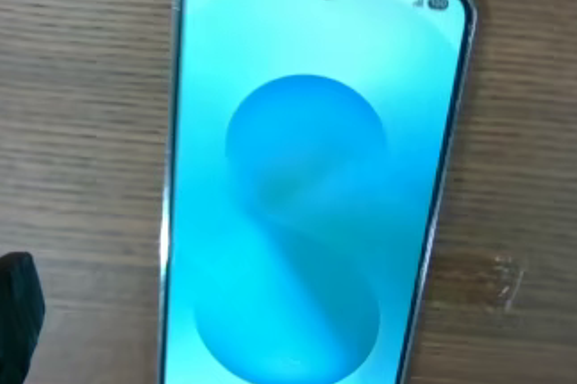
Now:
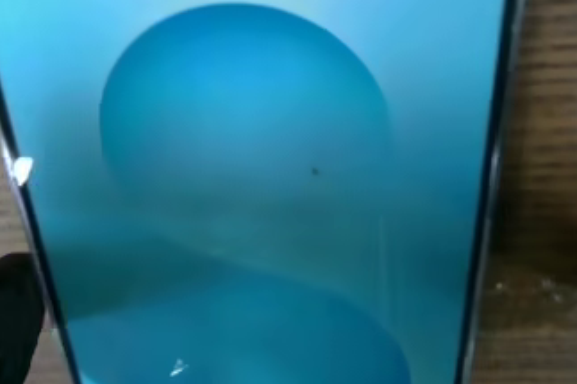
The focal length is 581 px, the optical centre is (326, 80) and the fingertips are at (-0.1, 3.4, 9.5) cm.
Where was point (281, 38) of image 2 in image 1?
[336, 96]
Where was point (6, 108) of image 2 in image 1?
[178, 120]
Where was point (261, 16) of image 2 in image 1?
[327, 83]
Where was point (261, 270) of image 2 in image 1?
[295, 231]
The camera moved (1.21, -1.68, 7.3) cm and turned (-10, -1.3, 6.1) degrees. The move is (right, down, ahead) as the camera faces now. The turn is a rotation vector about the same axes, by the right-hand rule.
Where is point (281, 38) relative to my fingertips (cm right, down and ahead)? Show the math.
Same point in image 1: (336, 96)
Lens distortion: small
With the camera's turn undone = (336, 96) rotated by (10, 1.3, -6.1) degrees = (346, -8)
Shift in x = 346 - 281 = 65 px
Pixels from centre = 346 - 326 = 20 px
Depth = (focal length * move right - pixels from centre * move ahead) / shift = (581 * 1.21 - 20 * 7.3) / 65 = (703.01 - 146) / 65 = 557.01 / 65 = 8.6 cm
Right of the camera = (x - centre x) * depth / focal length = (281 - 326) * 8.6 / 581 = -0.7 cm
Down from the camera = (y - centre y) * depth / focal length = (38 - 80) * 8.6 / 581 = -0.6 cm
From the fingertips = (right, down, depth) - fingertips = (-0.7, -0.6, 8.6) - (-0.1, 3.4, 9.5) = (-0.6, -4.0, -0.9) cm
Is that point where the fingertips would close? no
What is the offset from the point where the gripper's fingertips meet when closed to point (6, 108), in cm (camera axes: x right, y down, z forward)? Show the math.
Same point in image 1: (178, 120)
Lens distortion: small
With the camera's turn undone = (178, 120) rotated by (10, 1.3, -6.1) degrees = (191, 33)
Shift in x = 191 - 6 = 185 px
Pixels from centre = 191 - 326 = -135 px
Depth = (focal length * move right - pixels from centre * move ahead) / shift = (581 * 1.21 - (-135) * 7.3) / 185 = (703.01 - (-985.5)) / 185 = 1688.51 / 185 = 9.1 cm
Right of the camera = (x - centre x) * depth / focal length = (6 - 326) * 9.1 / 581 = -5.0 cm
Down from the camera = (y - centre y) * depth / focal length = (108 - 80) * 9.1 / 581 = 0.4 cm
From the fingertips = (right, down, depth) - fingertips = (-5.0, 0.4, 9.1) - (-0.1, 3.4, 9.5) = (-4.9, -3.0, -0.4) cm
Is that point where the fingertips would close? no
